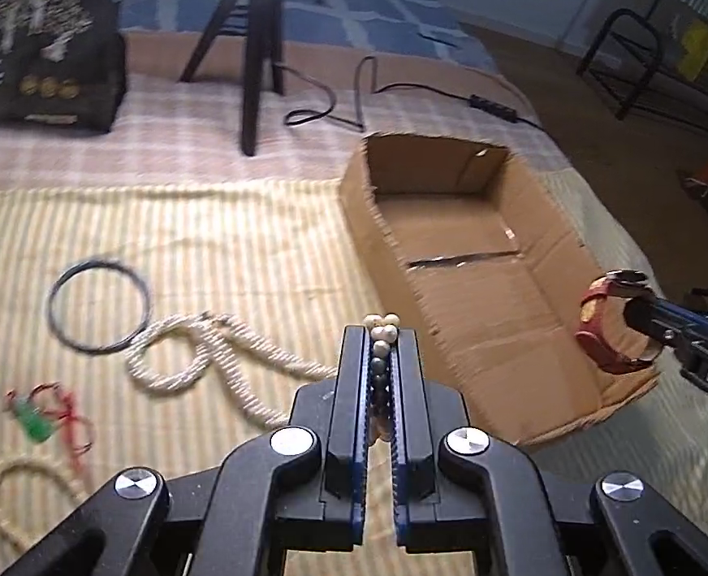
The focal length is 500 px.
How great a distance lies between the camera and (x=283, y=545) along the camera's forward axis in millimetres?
73

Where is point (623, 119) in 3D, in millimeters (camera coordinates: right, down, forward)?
(1060, -635, 1681)

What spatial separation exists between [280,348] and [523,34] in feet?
6.877

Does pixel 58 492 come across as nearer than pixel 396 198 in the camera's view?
Yes

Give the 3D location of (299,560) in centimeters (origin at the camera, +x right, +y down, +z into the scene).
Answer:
(-3.1, 15.1, 24.5)

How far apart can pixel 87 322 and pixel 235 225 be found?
0.135 meters

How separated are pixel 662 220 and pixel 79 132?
4.950ft

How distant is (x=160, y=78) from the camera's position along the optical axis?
0.454 metres

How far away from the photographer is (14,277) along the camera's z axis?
0.282 metres

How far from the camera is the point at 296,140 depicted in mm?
458

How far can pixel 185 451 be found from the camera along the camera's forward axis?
0.863ft

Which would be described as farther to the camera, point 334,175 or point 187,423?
point 334,175

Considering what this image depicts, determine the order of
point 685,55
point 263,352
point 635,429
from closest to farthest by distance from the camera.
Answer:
point 263,352
point 635,429
point 685,55

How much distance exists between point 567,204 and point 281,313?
0.356m

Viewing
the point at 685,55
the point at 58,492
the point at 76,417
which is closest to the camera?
the point at 58,492

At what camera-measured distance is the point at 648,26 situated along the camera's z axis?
4.829 feet

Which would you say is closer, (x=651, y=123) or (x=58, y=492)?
(x=58, y=492)

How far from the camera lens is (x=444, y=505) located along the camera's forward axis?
0.074 metres

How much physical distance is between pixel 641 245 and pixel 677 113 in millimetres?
1411

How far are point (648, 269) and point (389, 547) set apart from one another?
0.423 meters

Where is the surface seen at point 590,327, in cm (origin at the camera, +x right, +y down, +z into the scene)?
(12.3, 2.4, 24.1)

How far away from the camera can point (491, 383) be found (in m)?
0.346

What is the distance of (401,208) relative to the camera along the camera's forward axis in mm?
429
